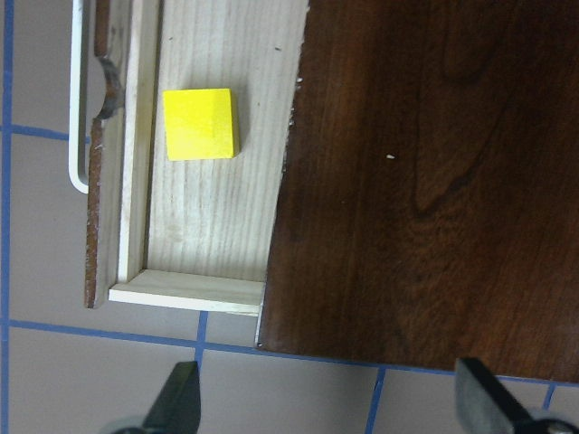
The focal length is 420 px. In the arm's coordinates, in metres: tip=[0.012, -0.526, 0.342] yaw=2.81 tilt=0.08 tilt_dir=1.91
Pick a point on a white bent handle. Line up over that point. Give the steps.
White bent handle: at (77, 104)
Where the gripper would land: (301, 266)
Error right in the picture ≈ -0.167 m
Error up in the picture ≈ 0.119 m
Picture right, in the arm's axes = (cos(yaw), sin(yaw)) = (cos(2.81), sin(2.81)) = (-0.946, 0.326)
Picture up, in the arm's axes = (-sin(yaw), cos(yaw)) = (-0.326, -0.946)
Move = error right × picture right + error up × picture up = -0.167 × (-0.946, 0.326) + 0.119 × (-0.326, -0.946) = (0.119, -0.167) m
New position = tip + move = (0.012, -0.526) + (0.119, -0.167) = (0.131, -0.693) m
Distance to move = √(0.119² + (-0.167)²) = 0.205 m
Lined up before moving (within 0.02 m)? 0.205 ≥ 0.02, so no
